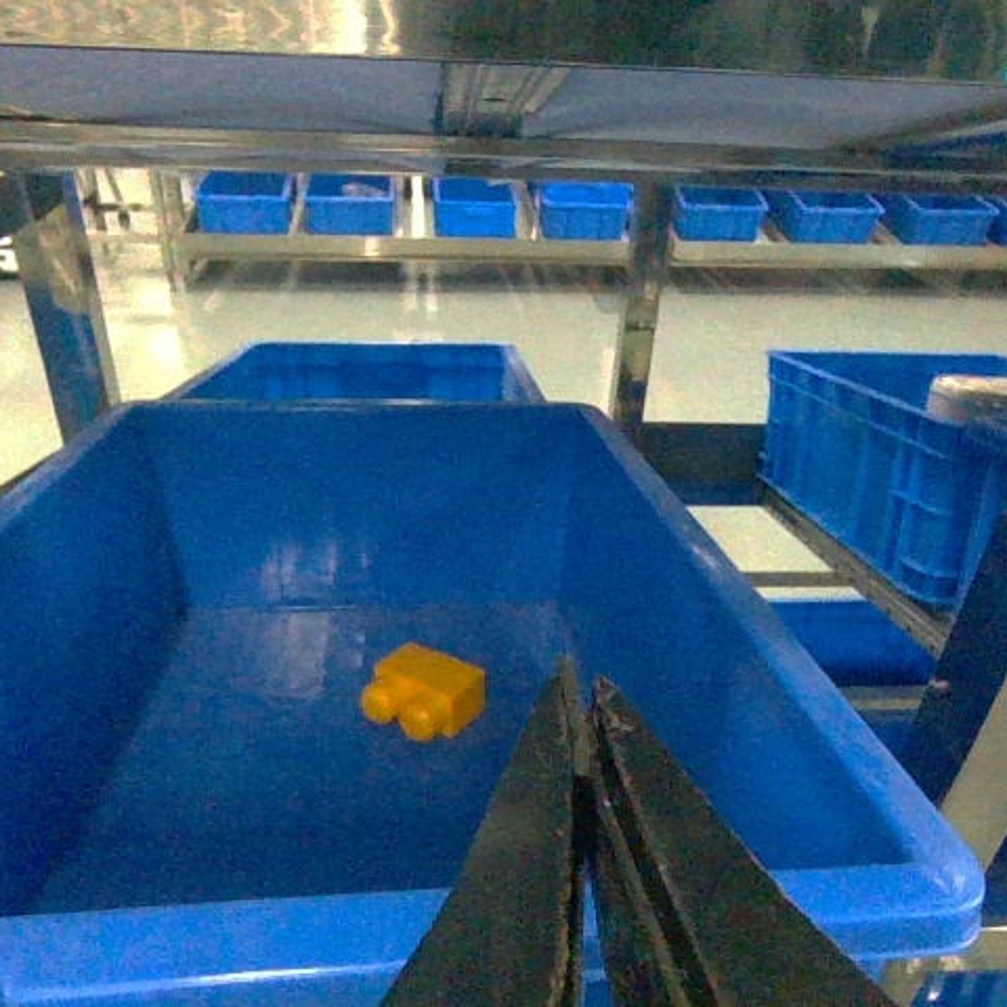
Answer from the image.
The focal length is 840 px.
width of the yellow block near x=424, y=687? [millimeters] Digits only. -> 68
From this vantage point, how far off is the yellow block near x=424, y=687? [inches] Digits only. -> 20.8
